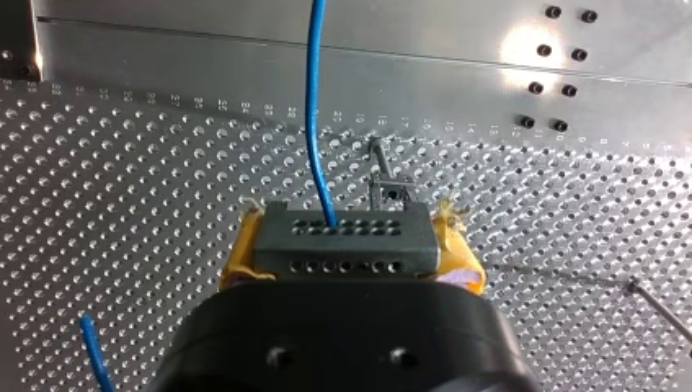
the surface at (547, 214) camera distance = 46.8 cm
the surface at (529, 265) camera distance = 48.7 cm
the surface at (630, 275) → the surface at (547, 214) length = 11.5 cm
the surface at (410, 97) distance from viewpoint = 42.5 cm
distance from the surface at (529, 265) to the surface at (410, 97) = 20.9 cm
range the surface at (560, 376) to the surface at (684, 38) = 35.6 cm
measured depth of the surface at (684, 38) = 41.0 cm
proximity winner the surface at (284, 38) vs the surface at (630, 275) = the surface at (284, 38)
